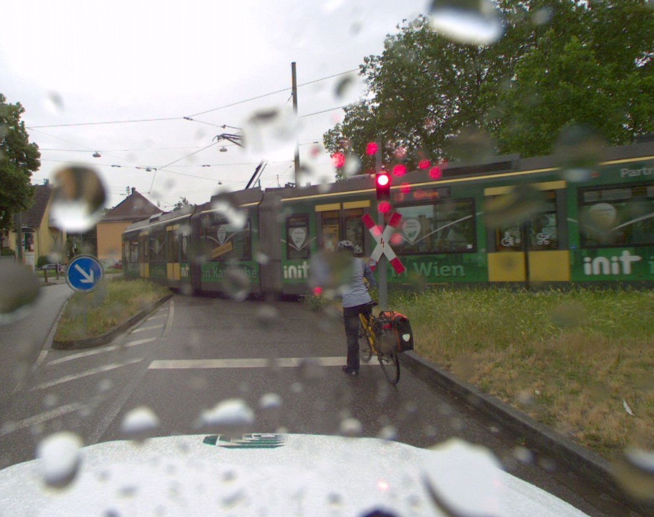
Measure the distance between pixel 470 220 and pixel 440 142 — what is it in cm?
2202

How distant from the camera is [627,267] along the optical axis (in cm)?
1094

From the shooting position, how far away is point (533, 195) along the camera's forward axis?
13687 mm

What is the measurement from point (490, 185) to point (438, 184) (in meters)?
2.35

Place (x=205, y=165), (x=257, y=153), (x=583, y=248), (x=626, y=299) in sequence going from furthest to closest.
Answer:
(x=205, y=165) > (x=257, y=153) > (x=583, y=248) > (x=626, y=299)

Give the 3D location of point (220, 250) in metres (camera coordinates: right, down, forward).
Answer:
(-3.61, -0.27, 15.56)

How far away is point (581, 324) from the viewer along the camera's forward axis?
744 centimetres

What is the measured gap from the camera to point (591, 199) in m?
11.2

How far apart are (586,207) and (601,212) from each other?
263 mm

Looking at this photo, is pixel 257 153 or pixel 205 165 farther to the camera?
pixel 205 165

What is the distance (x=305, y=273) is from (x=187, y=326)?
4762mm

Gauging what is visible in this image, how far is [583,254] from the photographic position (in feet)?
36.7

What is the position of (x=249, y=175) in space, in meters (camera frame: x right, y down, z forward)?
(-2.79, -2.78, 16.36)

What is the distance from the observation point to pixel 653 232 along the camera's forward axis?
1070 centimetres

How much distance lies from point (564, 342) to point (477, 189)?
5774 mm

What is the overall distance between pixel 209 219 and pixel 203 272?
5.94 ft

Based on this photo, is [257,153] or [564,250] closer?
[564,250]

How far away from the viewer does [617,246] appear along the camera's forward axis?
1099 centimetres

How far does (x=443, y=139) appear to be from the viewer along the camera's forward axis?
108 feet

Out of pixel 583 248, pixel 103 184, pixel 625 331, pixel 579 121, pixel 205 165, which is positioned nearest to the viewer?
pixel 625 331

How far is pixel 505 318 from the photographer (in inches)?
280

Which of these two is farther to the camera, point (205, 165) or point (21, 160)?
point (21, 160)

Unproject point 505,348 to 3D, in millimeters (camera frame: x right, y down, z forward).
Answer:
(2174, 1136, 6839)
